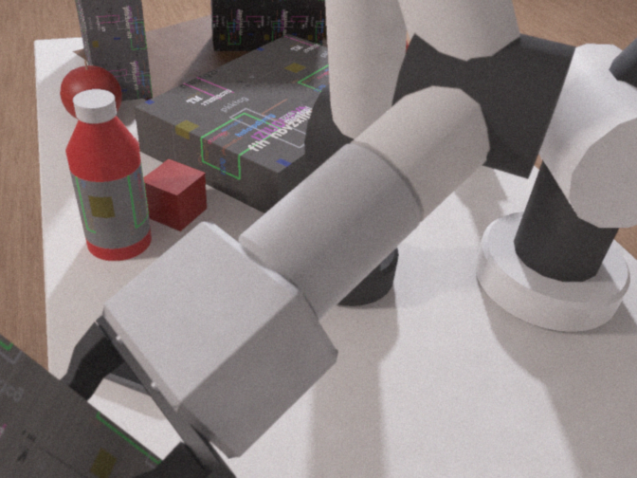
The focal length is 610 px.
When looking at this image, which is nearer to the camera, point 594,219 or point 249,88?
point 594,219

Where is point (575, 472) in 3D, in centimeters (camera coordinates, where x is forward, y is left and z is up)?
(42.0, -17.7, -16.0)

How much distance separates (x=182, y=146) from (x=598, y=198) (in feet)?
1.308

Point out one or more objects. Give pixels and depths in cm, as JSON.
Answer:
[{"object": "cube", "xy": [175, 194], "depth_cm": 55.8}, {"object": "bottle", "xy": [107, 179], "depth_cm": 49.3}, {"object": "box", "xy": [242, 121], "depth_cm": 63.9}]

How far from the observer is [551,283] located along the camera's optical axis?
1.686 ft

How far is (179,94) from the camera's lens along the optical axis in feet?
2.214

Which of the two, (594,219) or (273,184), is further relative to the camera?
(273,184)

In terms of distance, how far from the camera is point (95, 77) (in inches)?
27.00

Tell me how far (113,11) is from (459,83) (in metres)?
0.546

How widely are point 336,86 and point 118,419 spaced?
0.893 ft

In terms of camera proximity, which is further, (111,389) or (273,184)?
(273,184)

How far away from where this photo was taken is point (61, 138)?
0.693 metres

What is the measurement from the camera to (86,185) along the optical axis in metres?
0.496

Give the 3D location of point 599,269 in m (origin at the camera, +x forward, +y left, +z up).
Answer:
(0.531, -0.244, -0.027)

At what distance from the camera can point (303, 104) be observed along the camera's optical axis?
0.677 m

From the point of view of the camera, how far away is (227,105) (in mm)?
663

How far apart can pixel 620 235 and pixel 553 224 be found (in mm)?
1540

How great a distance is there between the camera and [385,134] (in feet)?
0.891
